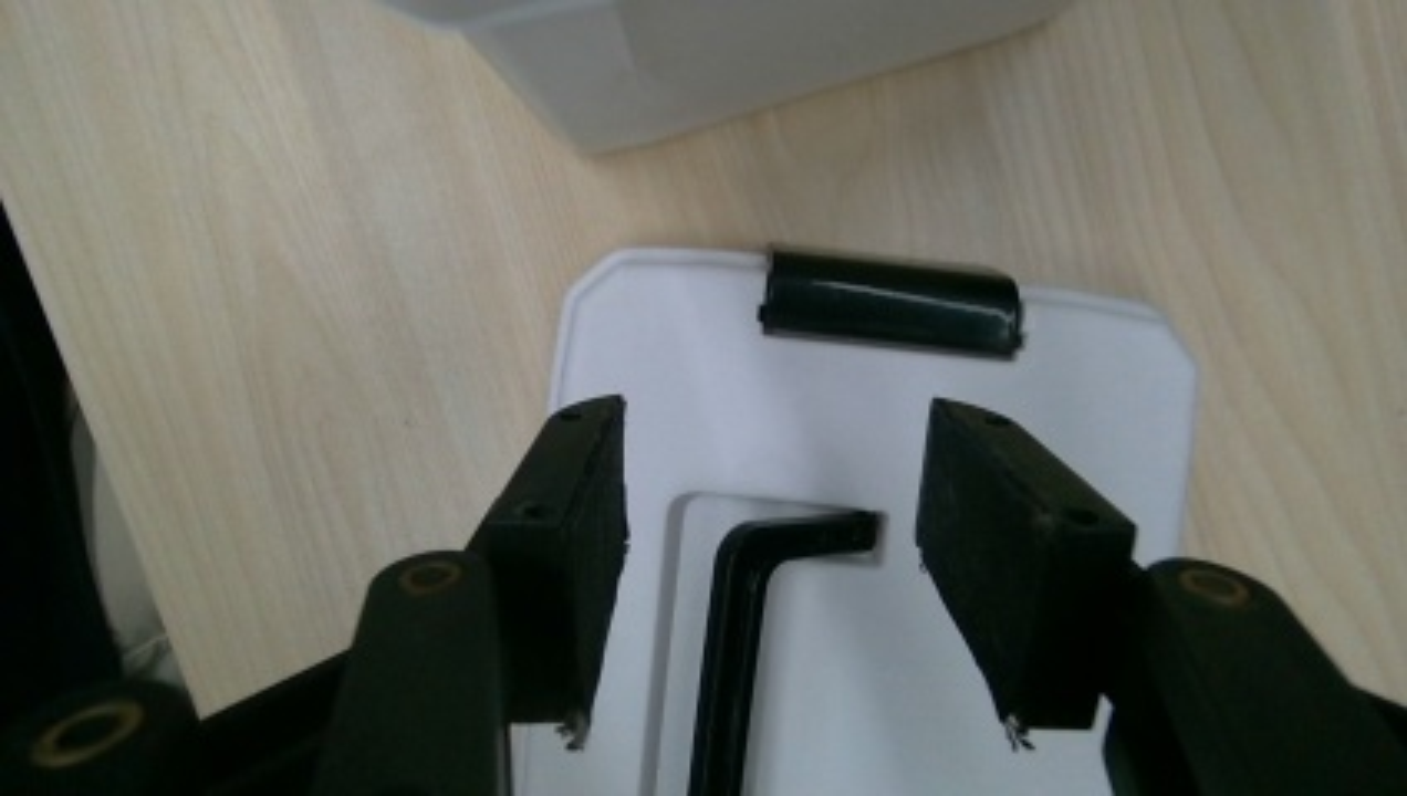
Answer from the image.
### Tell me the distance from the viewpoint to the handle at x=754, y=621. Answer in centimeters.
18.9 cm.

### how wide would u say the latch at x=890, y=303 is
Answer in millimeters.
Close to 21 mm.

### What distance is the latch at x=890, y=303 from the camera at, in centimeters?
18.9 cm from the camera.

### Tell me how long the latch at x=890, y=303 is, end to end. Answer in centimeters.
6.9 cm end to end.

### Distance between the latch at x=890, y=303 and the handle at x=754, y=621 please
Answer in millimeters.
It comes to 91 mm.

